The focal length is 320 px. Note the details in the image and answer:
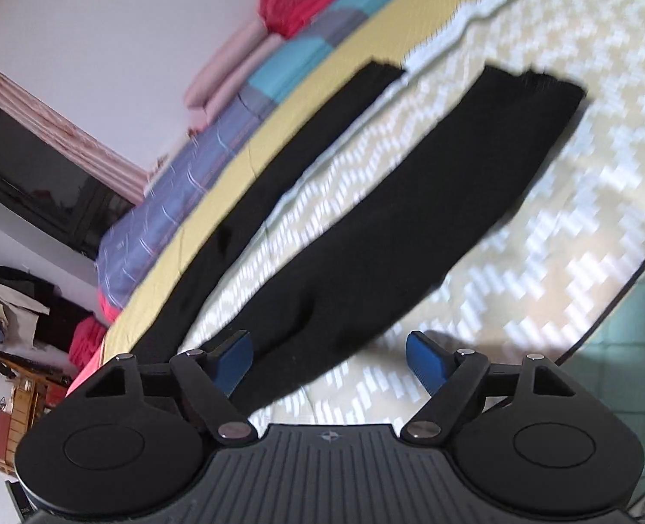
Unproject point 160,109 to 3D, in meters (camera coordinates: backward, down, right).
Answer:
(-1.346, -0.766, -0.820)

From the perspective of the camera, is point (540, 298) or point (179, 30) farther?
point (179, 30)

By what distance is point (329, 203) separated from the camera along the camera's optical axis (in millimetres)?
276

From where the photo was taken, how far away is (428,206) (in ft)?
0.605

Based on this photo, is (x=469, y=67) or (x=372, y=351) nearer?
(x=372, y=351)

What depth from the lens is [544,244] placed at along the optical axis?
0.120 meters

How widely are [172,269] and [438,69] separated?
53.5 centimetres

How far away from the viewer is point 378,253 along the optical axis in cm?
19.6

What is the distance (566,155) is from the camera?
126mm

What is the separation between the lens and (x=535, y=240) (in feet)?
0.411

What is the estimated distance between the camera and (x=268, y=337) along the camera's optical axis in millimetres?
228

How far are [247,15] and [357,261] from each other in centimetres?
155.1

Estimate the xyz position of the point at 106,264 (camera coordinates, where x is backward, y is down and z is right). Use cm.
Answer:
(-122.6, 1.6, -98.3)

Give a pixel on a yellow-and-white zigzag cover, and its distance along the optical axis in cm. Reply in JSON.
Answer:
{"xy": [558, 246], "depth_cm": 11.4}

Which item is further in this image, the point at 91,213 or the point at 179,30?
the point at 91,213

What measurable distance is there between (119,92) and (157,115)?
259 mm

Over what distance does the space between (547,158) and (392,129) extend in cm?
15.1

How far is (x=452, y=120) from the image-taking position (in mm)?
204
